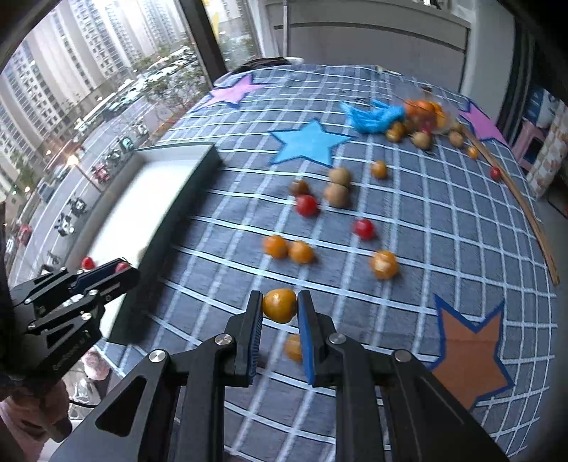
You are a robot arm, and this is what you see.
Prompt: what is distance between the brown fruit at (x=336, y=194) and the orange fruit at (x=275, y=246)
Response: Close to 8.1 cm.

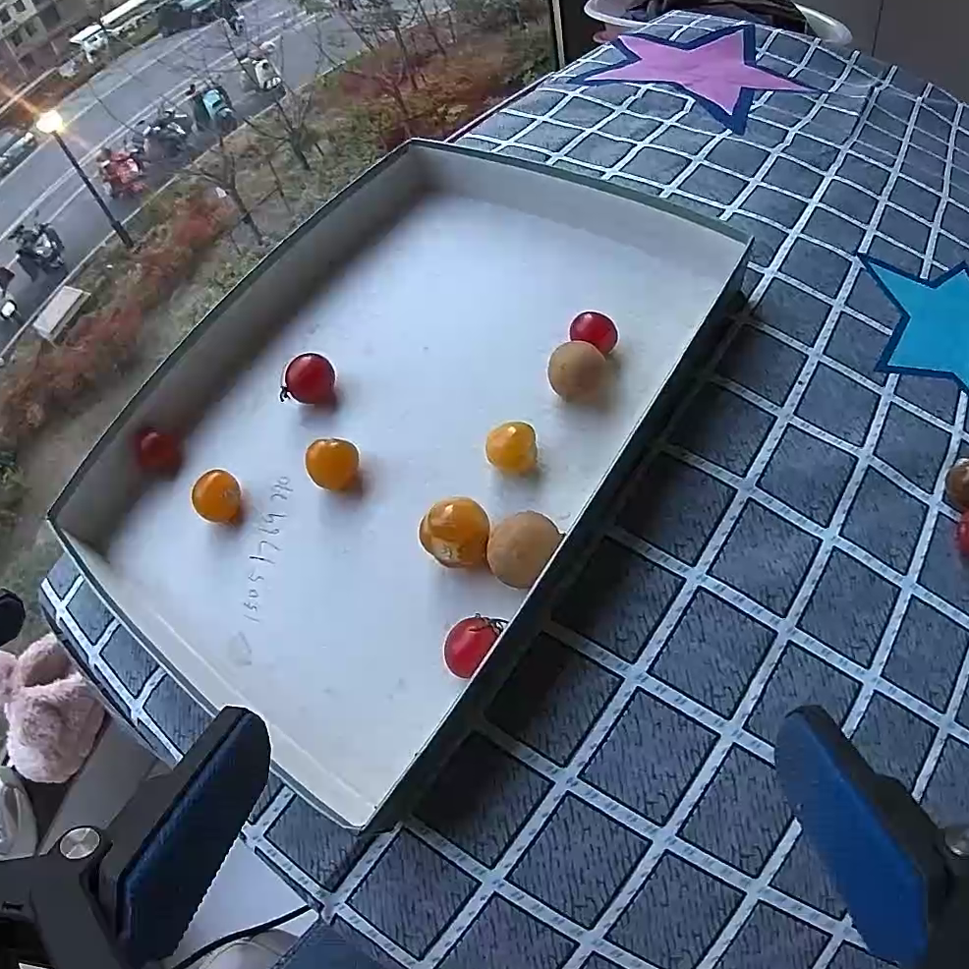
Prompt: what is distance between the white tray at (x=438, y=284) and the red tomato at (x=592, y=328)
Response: Close to 9.2 cm.

